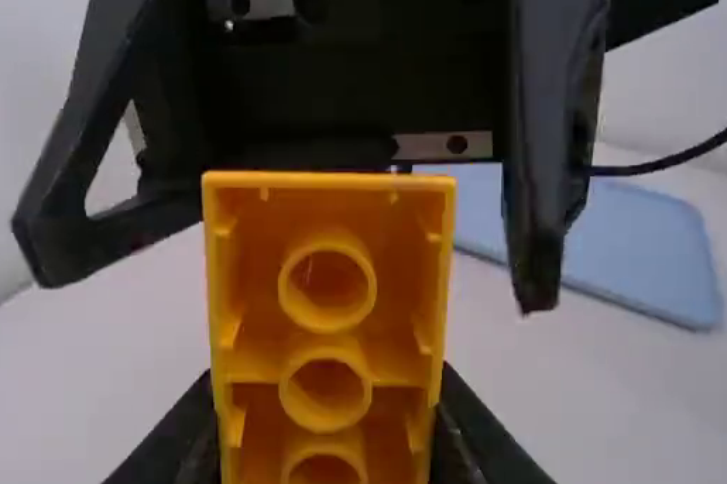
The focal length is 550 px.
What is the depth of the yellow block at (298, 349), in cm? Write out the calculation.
Physical size ≈ 3.1 cm
Edge pixels: (212, 349), (443, 349)
Apparent size = 443 - 212 = 231 px
Distance = focal length · physical size / apparent size = 550 · 3.1 / 231 = 7.4 cm
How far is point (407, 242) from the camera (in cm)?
7.5
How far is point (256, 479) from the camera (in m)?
0.082
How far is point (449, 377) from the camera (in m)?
0.084
